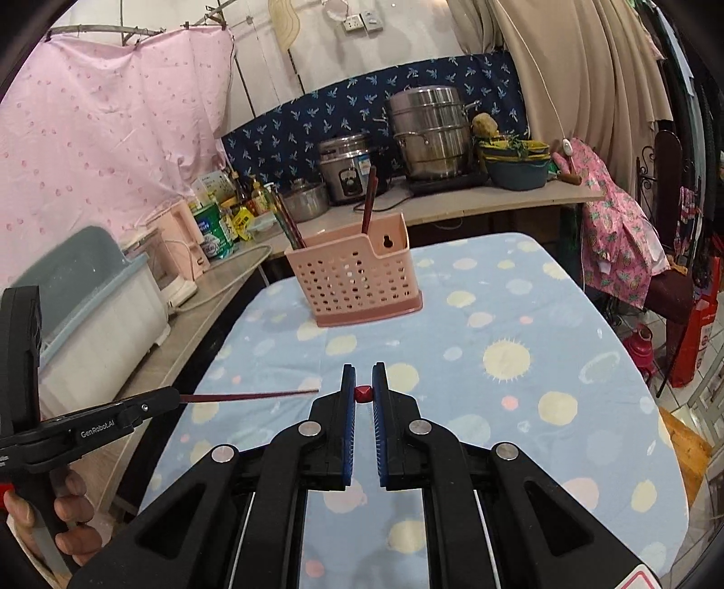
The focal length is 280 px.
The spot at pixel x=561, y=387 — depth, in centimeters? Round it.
The camera is 25 centimeters from the spot at pixel x=561, y=387.
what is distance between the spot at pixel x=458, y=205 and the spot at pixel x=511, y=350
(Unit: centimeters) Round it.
53 centimeters
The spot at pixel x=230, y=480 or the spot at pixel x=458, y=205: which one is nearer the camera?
The spot at pixel x=230, y=480, it seems.
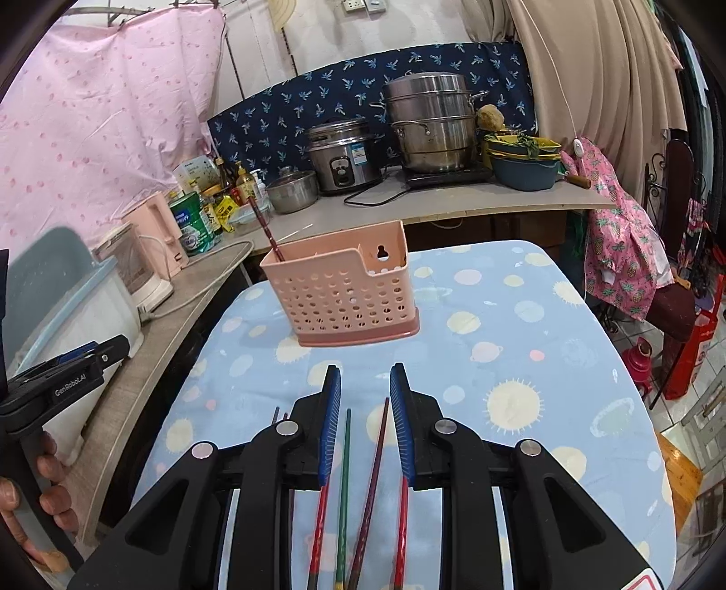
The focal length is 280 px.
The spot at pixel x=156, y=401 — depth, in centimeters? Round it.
The camera is 39 centimeters from the spot at pixel x=156, y=401.
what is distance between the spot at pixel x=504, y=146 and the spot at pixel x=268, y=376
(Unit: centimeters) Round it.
79 centimeters
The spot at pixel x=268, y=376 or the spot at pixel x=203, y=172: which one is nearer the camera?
The spot at pixel x=268, y=376, it seems.
